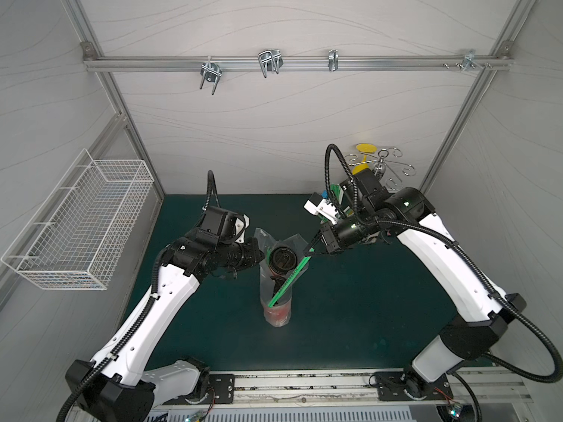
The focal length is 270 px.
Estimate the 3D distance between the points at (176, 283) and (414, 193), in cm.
44.3
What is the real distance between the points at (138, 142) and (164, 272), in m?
0.75
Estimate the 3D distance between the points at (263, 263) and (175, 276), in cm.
27.6
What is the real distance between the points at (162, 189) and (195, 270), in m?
0.88
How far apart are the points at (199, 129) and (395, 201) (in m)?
0.80
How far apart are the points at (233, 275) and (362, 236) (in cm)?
30.3
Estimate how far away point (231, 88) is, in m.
0.90
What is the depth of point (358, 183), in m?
0.53
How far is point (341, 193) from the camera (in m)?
0.56
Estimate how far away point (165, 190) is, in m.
1.25
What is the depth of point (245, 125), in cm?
100.7
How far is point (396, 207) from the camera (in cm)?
46.3
